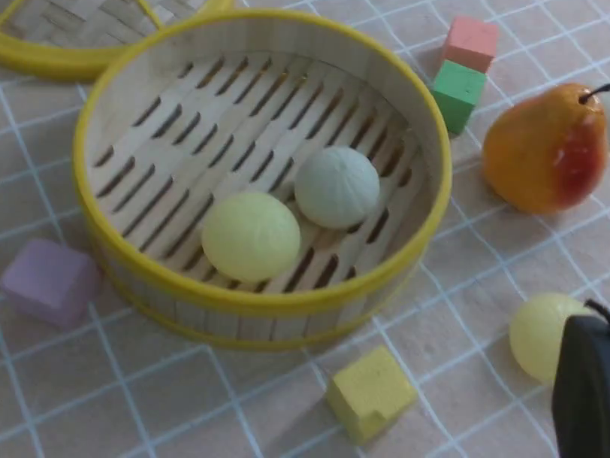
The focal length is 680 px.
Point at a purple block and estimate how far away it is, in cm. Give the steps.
Location: (50, 278)
Opposite edges: (10, 264), (91, 298)
Apparent size = √((91 - 10)² + (298 - 264)²) = 88 px
Physical size ≈ 4.5 cm
Distance = focal length · physical size / apparent size = 680 · 4.5 / 88 = 34.8 cm
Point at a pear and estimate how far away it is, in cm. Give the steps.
Location: (545, 143)
Opposite edges: (483, 148), (608, 148)
Apparent size = 608 - 483 = 125 px
Physical size ≈ 8.0 cm
Distance = focal length · physical size / apparent size = 680 · 8.0 / 125 = 43.5 cm
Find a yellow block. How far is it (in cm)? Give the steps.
Location: (371, 392)
Opposite edges: (337, 417), (403, 373)
Apparent size = √((403 - 337)² + (417 - 373)²) = 79 px
Physical size ≈ 4.5 cm
Distance = focal length · physical size / apparent size = 680 · 4.5 / 79 = 38.7 cm
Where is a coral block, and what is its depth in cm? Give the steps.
Location: (475, 35)
Opposite edges: (447, 37), (496, 50)
Apparent size = √((496 - 447)² + (50 - 37)²) = 51 px
Physical size ≈ 3.8 cm
Distance = focal length · physical size / apparent size = 680 · 3.8 / 51 = 50.7 cm
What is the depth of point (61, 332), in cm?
38.2
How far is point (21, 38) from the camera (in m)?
0.472
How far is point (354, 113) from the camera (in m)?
0.466
